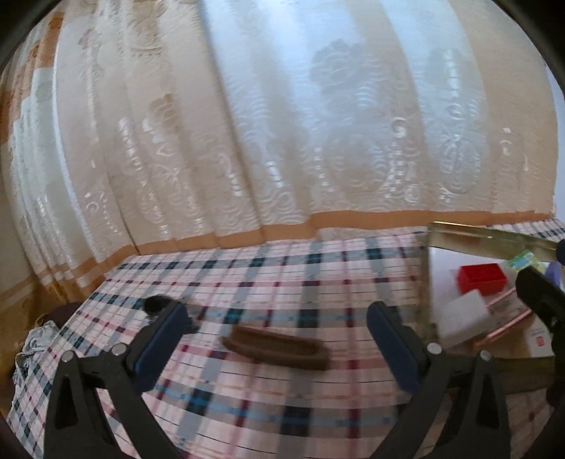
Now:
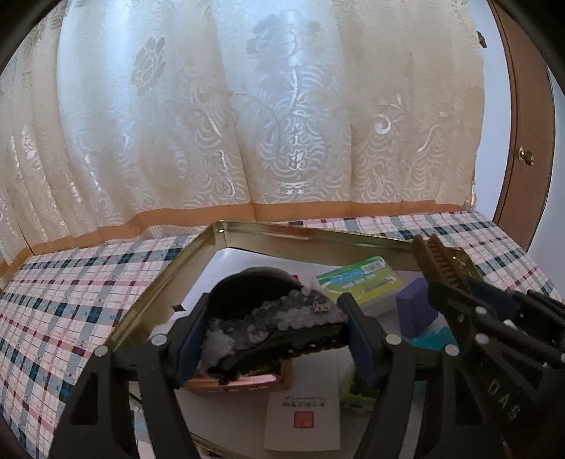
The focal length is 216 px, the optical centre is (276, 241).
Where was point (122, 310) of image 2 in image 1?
[351, 309]
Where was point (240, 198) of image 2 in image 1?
[425, 205]
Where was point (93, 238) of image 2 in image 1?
[250, 237]
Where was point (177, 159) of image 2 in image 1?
[375, 163]
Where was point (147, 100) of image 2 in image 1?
[342, 100]
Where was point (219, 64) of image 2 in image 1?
[414, 84]
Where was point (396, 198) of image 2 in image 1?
[513, 209]
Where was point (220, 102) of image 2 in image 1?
[419, 118]
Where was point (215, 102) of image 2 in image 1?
[416, 117]
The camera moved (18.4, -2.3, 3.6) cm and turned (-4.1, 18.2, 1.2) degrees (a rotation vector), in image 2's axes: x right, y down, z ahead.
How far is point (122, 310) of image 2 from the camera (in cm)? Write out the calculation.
Same point in image 1: (351, 309)
Lens distortion: too large to triangulate
Depth ~ 18.9 cm
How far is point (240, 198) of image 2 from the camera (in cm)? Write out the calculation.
Same point in image 1: (425, 205)
Lens distortion: too large to triangulate
Depth ~ 30.2 cm
